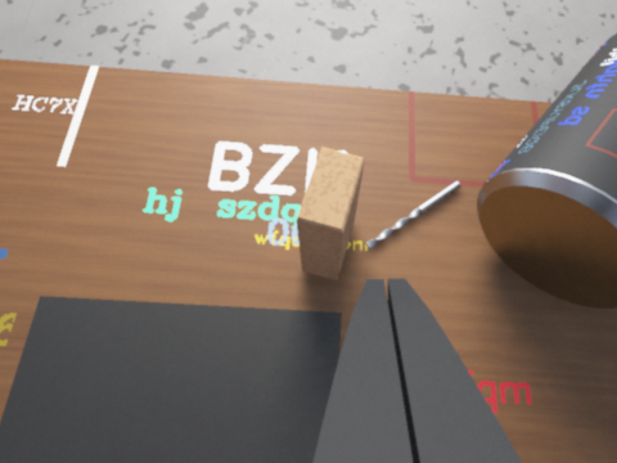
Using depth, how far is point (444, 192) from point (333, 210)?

About 0.085m.

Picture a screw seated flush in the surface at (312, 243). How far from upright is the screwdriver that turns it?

About 90 deg.

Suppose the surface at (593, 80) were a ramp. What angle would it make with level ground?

About 53 deg.

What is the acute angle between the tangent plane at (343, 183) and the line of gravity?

About 90 deg.

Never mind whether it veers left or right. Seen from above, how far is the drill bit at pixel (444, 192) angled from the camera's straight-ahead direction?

About 58 deg.

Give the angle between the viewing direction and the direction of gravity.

About 23 deg.

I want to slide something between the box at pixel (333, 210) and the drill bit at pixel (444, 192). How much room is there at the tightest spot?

About 0.008m.

